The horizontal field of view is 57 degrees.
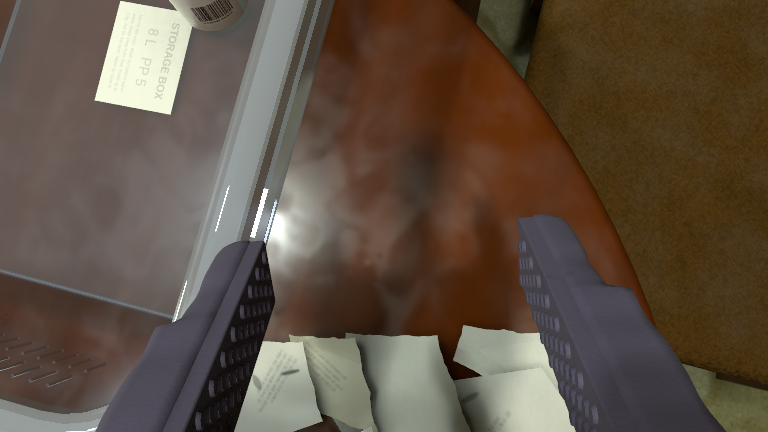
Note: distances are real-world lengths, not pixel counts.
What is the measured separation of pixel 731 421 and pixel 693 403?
110.9 cm

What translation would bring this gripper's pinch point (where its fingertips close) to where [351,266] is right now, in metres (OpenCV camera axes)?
(-0.019, 0.015, 0.188)

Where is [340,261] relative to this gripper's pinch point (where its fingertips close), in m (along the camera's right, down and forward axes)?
(-0.024, 0.012, 0.188)

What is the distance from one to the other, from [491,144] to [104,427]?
0.281 metres

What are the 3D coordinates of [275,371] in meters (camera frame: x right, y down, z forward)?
(-0.054, 0.077, 0.347)

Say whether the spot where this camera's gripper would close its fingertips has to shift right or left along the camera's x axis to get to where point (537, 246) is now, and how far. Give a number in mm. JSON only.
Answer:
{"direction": "right", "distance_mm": 30}

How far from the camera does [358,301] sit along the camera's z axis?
35.3 cm

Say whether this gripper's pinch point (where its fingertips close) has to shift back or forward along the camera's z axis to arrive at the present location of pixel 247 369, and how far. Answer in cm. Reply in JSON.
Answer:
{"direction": "back", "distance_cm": 3.0}

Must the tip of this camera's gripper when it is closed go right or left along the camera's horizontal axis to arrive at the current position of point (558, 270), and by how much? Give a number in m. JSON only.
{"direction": "right", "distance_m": 0.031}

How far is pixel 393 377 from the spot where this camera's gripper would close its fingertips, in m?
0.190

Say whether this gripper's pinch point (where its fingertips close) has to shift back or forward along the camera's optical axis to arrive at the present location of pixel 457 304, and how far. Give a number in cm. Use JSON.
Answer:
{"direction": "forward", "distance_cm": 18.2}

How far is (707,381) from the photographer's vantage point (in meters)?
1.065

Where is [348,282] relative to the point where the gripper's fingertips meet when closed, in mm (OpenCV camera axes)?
(-20, 23, 187)

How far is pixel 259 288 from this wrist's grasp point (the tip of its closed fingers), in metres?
0.033

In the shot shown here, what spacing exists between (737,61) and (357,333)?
1.611 feet

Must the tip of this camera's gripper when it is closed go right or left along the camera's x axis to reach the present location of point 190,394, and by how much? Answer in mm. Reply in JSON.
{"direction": "left", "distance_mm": 33}

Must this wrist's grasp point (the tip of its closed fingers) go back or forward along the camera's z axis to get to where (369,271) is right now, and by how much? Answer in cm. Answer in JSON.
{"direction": "forward", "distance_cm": 18.7}

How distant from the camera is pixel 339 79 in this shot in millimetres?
369

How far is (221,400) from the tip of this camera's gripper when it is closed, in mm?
60

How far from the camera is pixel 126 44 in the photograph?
375 mm
